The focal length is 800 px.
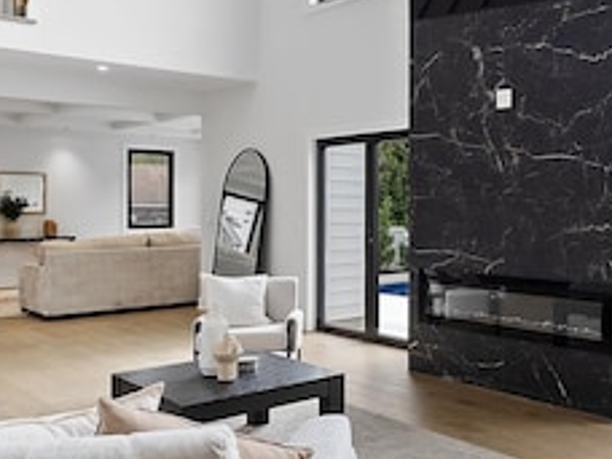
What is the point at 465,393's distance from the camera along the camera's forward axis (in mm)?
5052

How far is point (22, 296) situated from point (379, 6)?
5166mm

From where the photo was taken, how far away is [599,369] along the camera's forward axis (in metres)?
4.36

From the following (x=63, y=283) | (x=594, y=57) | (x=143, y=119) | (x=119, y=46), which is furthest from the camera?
(x=143, y=119)

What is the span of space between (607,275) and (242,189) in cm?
489

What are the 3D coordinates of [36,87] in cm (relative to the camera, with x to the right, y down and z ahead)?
(-242, -135, 812)

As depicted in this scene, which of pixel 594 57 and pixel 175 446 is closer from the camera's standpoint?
pixel 175 446

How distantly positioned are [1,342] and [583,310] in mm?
5240

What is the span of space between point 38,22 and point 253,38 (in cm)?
205

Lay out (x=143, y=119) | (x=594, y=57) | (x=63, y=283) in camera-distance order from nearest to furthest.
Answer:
1. (x=594, y=57)
2. (x=63, y=283)
3. (x=143, y=119)

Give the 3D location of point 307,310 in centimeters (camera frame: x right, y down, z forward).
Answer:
(7, 75, 772)

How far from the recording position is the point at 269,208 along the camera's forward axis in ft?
26.9

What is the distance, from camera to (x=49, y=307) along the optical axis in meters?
8.86

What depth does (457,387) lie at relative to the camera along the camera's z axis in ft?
17.1

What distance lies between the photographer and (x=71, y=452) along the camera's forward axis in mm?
1756

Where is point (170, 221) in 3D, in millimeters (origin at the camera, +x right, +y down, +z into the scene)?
(-2074, -160, 13781)

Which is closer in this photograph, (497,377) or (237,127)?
(497,377)

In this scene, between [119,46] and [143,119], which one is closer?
[119,46]

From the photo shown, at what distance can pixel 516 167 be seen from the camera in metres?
4.83

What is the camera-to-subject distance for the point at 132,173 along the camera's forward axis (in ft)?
44.0

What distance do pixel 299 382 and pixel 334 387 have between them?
18 cm

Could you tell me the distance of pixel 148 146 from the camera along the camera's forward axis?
534 inches

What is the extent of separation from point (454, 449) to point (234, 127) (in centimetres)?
547
